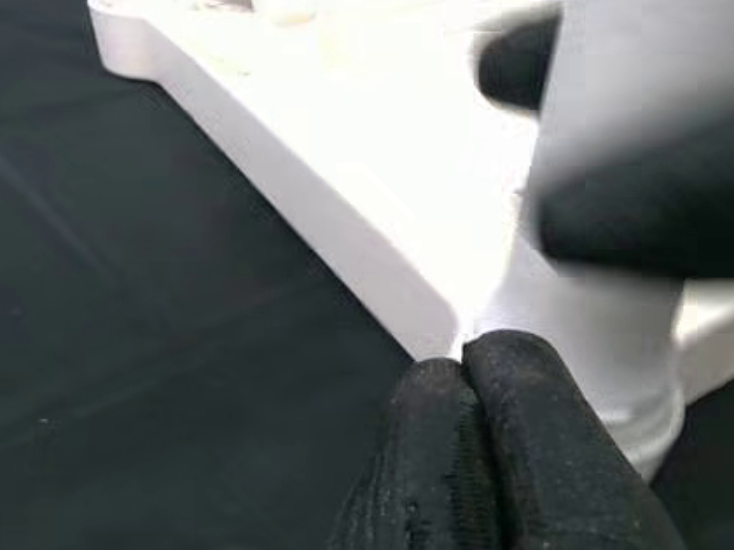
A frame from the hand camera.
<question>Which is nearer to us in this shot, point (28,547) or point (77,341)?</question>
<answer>point (28,547)</answer>
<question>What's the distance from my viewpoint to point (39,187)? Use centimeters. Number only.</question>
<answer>32.5</answer>
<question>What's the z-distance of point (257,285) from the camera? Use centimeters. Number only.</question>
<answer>26.8</answer>
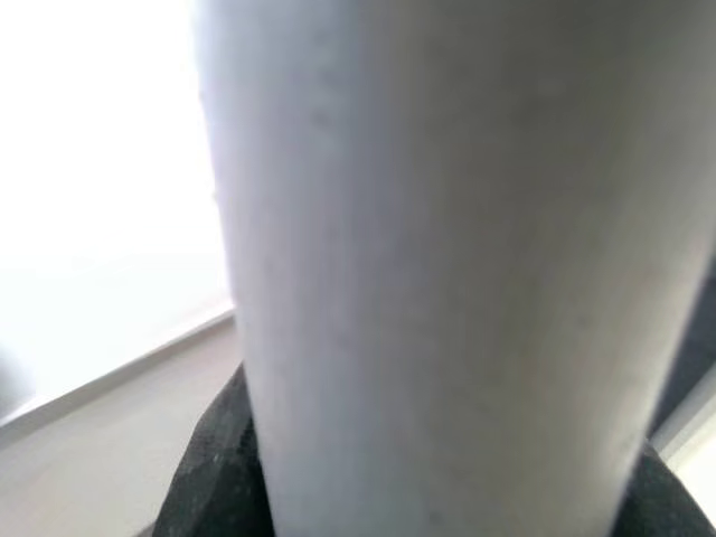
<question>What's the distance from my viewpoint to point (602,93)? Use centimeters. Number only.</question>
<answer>3.4</answer>
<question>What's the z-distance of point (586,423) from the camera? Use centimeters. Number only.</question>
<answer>5.2</answer>
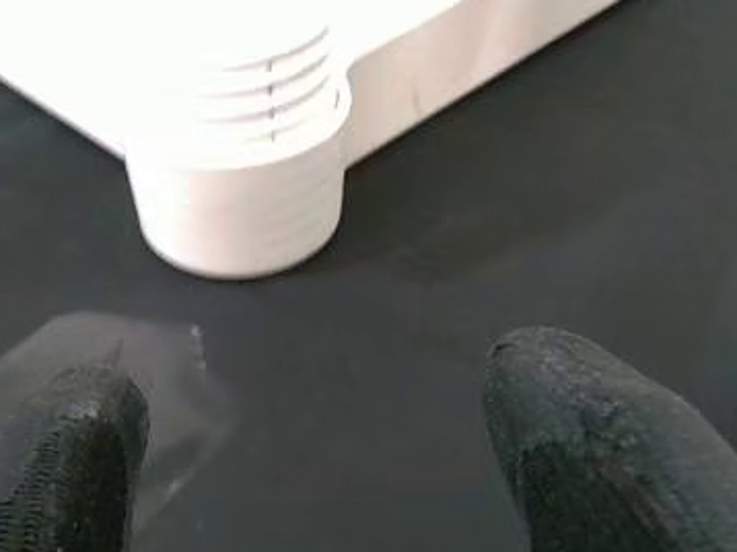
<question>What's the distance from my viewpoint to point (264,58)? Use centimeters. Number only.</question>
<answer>17.3</answer>
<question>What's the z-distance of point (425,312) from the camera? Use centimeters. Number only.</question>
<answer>20.8</answer>
